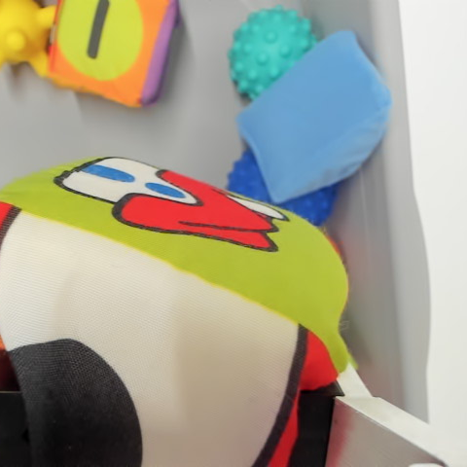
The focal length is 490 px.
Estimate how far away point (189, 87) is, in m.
0.425
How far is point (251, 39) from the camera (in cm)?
36.8
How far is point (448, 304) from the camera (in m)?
0.457
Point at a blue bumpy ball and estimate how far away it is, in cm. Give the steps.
Pixel: (274, 38)
Edge pixels: (243, 23), (287, 70)
Apparent size = √((287 − 243)² + (70 − 23)²) = 64 px
Physical size ≈ 5.1 cm
Distance = focal length × physical size / apparent size = 490 × 5.1 / 64 = 39.0 cm
